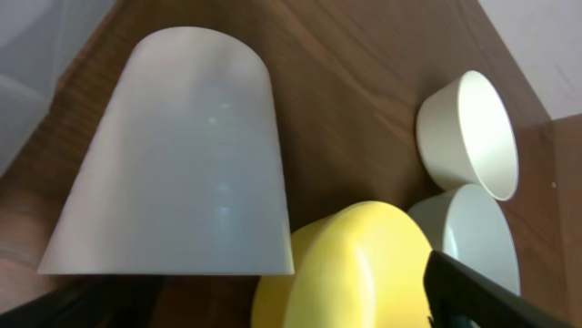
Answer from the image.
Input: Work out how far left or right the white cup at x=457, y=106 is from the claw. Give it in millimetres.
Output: My estimate is 134 mm to the right.
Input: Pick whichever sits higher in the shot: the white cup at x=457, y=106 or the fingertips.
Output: In the shot, the white cup at x=457, y=106 appears higher than the fingertips.
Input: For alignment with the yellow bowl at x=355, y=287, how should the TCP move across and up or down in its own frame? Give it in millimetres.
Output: You'd move 43 mm to the right and 83 mm down.
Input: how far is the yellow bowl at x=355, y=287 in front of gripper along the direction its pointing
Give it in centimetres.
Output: That'd be 7 cm.
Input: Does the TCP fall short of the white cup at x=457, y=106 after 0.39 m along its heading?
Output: no
